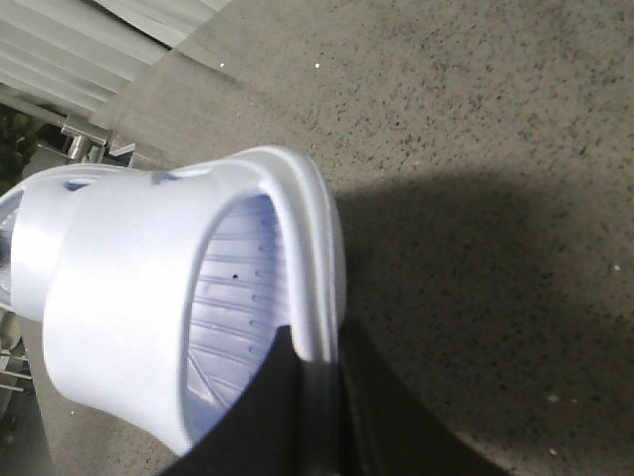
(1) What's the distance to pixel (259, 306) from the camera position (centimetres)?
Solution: About 15.0cm.
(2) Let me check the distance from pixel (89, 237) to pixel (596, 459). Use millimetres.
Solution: About 166mm, straight-line.
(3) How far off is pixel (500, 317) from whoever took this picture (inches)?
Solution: Estimated at 7.4in.
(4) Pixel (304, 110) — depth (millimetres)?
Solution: Somewhere near 378mm.
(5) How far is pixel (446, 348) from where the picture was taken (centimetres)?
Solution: Somewhere near 20.2cm.
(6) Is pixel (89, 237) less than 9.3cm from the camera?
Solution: No.
